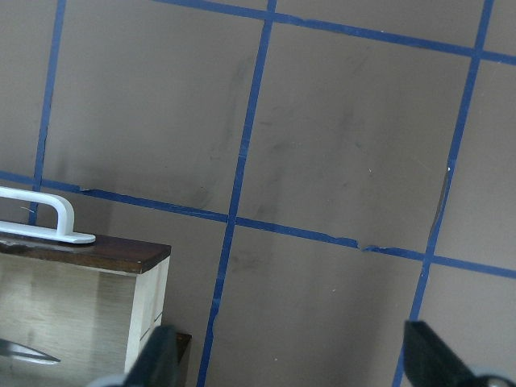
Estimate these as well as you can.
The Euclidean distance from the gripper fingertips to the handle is 0.226 metres.
